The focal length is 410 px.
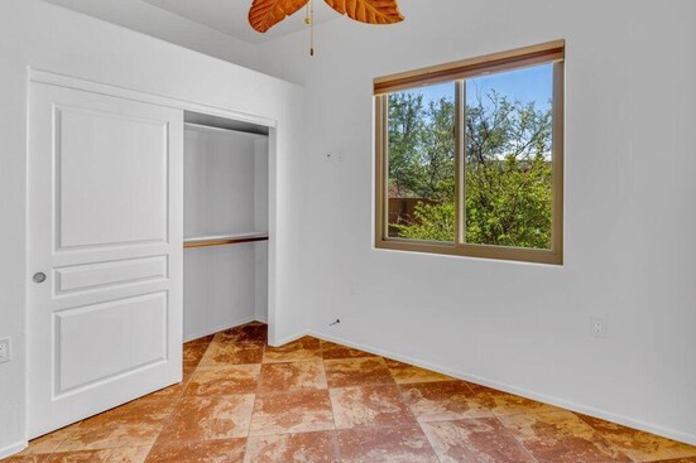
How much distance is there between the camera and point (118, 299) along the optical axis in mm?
2546

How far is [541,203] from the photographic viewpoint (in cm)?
268

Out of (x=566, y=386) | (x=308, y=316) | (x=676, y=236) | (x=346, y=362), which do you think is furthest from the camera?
(x=308, y=316)

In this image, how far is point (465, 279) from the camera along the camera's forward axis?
2.91m

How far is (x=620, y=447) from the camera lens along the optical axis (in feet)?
6.94

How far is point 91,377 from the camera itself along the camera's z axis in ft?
7.92

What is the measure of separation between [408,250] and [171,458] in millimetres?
2073

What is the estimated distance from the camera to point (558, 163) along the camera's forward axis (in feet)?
8.40

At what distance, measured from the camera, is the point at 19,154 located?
2064 millimetres

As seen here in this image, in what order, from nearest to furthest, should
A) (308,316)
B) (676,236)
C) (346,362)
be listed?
(676,236) → (346,362) → (308,316)

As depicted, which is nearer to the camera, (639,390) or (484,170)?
(639,390)

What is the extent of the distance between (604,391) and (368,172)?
2199mm

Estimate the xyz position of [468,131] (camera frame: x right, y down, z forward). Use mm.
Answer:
(880, -731, 2988)

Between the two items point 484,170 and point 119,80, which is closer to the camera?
point 119,80

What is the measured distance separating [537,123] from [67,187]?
287cm

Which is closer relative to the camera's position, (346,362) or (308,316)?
(346,362)

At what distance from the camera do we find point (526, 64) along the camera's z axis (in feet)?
8.61

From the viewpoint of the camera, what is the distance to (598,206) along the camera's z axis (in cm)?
237

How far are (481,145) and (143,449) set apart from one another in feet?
9.07

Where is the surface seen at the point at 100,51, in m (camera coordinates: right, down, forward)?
(-1.40, -1.03, 2.34)

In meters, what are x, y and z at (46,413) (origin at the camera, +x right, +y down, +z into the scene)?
(-1.62, 0.98, 2.23)

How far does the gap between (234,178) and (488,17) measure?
8.48 feet

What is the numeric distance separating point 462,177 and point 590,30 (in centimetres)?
115
